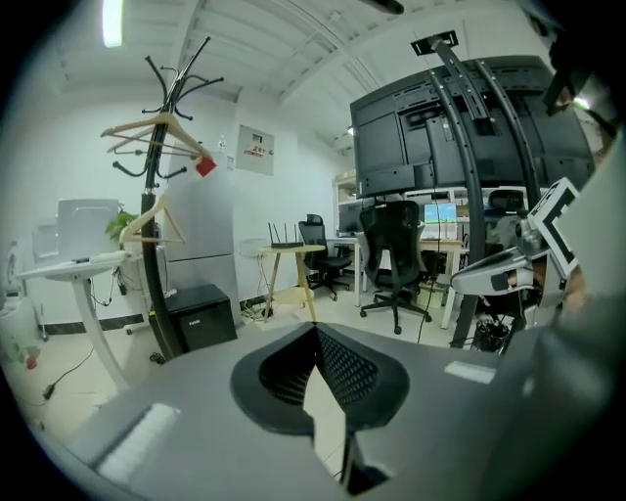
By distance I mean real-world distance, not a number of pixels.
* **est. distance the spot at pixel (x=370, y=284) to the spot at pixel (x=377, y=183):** 5.7 feet
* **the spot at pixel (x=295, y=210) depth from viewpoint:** 6.5 feet
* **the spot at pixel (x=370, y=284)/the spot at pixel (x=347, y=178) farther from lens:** the spot at pixel (x=347, y=178)
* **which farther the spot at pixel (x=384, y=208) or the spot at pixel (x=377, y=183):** the spot at pixel (x=384, y=208)
